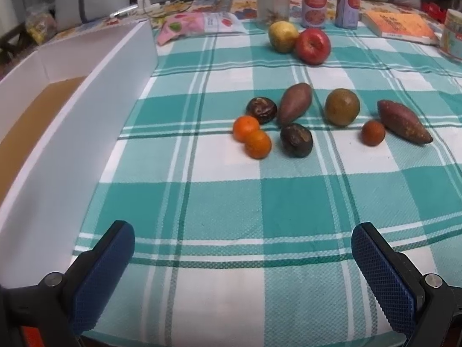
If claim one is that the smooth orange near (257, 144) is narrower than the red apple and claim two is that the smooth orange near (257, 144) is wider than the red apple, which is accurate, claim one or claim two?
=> claim one
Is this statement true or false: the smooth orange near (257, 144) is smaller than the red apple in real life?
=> true
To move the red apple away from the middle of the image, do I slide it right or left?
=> right
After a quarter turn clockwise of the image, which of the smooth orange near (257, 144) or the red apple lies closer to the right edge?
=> the red apple
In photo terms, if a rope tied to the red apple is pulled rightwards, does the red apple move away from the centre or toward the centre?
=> away from the centre
